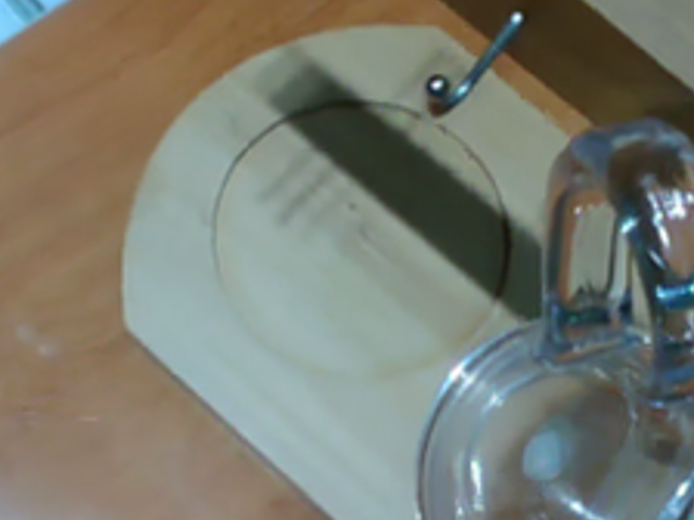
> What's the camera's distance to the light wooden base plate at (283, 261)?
0.456 m
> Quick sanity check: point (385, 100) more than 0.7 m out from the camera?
Nope
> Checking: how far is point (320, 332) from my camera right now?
0.449 m
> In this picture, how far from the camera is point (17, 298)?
0.453 m
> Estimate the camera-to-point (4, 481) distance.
0.434 m
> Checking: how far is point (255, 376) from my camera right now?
0.444 m
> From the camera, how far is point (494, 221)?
0.465 m
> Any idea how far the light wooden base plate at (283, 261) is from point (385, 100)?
0.067 m
